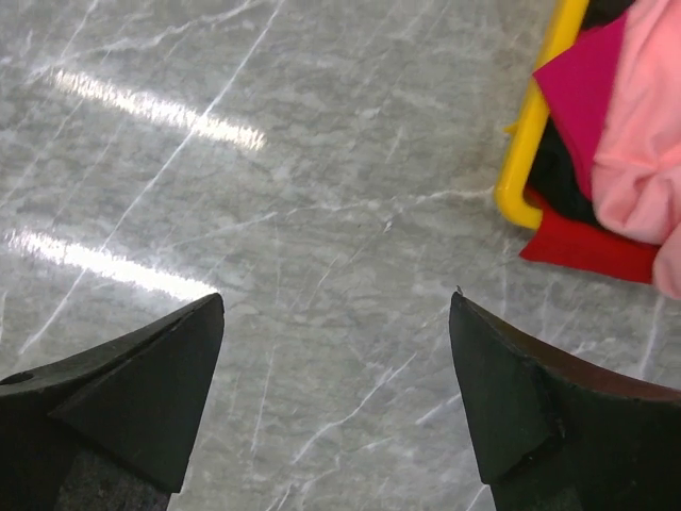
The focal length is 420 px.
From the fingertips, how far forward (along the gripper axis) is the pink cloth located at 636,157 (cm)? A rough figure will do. 11 cm
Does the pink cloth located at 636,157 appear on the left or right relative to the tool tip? right
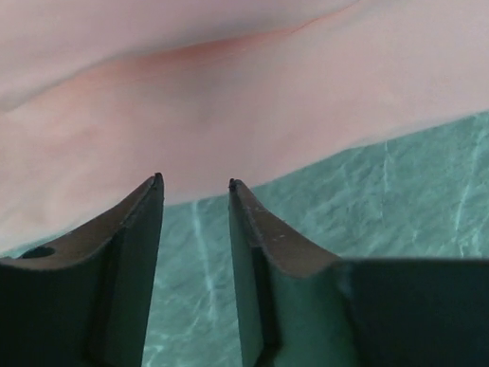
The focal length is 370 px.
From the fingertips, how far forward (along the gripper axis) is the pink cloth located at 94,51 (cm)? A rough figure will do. 7 cm
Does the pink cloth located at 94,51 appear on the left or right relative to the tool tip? left
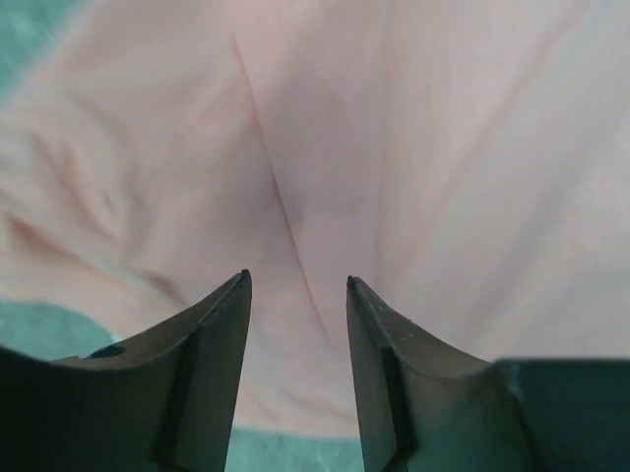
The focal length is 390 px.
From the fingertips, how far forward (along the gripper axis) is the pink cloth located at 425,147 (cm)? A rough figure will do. 10 cm
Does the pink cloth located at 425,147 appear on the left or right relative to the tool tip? right
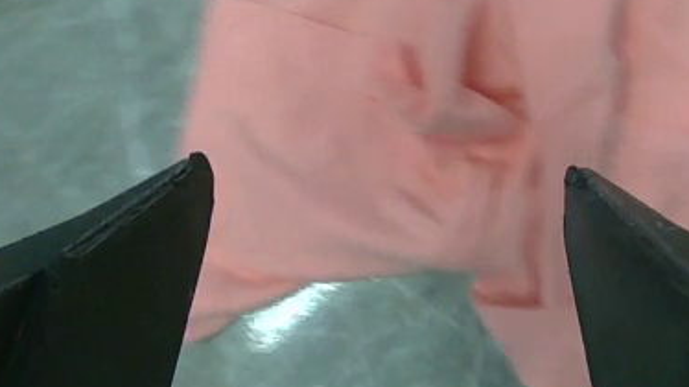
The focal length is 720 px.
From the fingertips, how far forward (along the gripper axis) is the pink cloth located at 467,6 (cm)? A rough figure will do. 19 cm
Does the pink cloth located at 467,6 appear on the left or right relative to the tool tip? right
